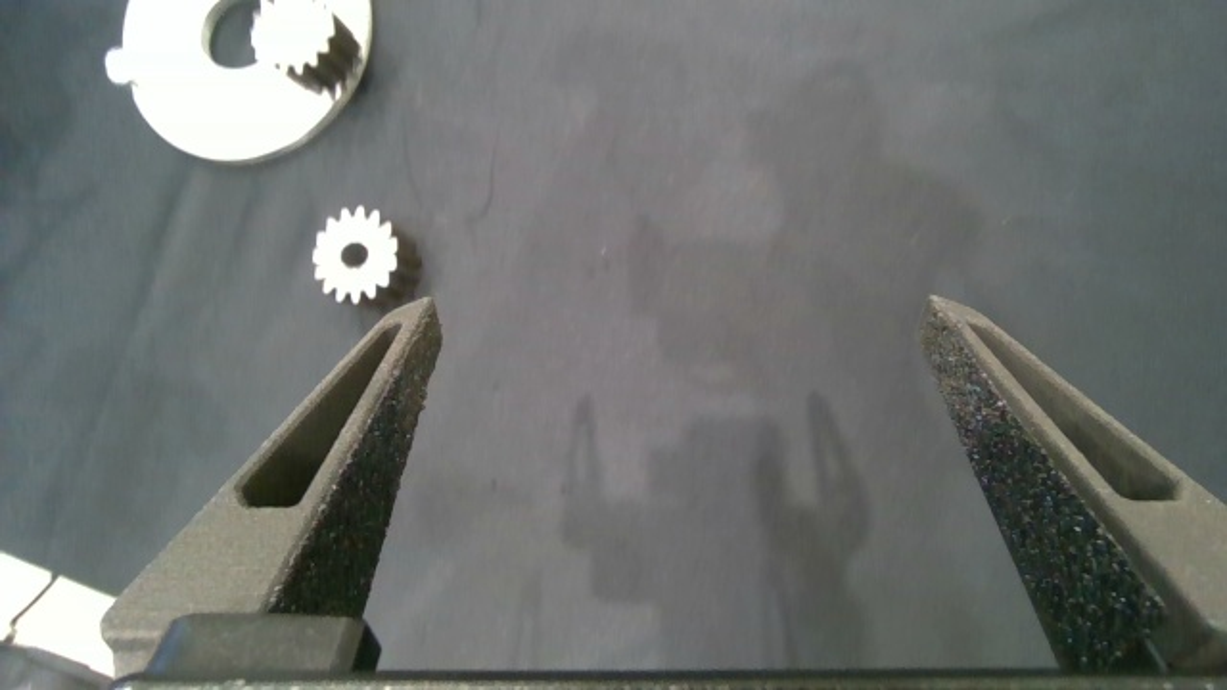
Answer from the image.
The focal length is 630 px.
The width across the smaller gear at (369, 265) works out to forty-six millimetres.
